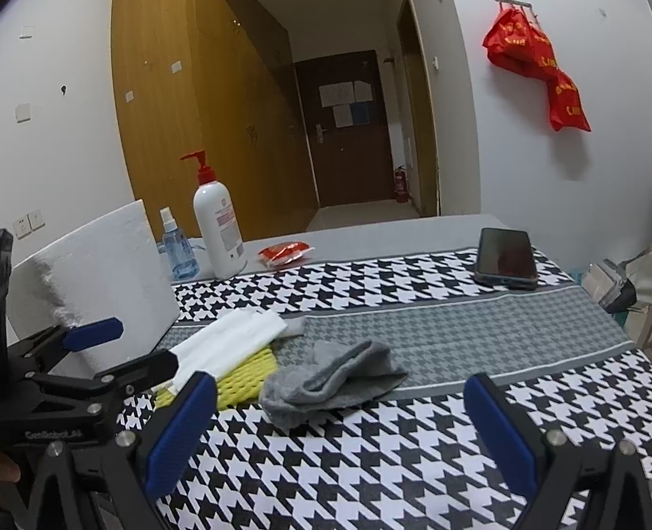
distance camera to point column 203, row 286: 43.4 centimeters.
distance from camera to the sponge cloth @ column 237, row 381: 21.4 centimeters.
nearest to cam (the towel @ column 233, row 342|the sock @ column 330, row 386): The sock.
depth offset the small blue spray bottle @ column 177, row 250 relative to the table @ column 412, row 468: 33.4 centimeters.
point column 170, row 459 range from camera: 6.4 centimeters.
